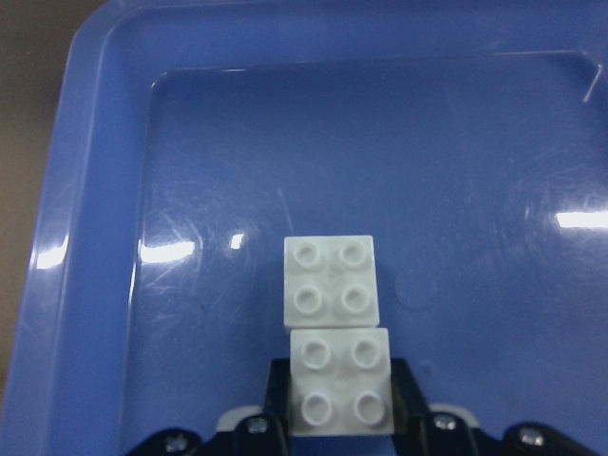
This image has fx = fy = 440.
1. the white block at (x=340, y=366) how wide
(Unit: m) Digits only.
0.030
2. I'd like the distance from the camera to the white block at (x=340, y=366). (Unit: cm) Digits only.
13.7
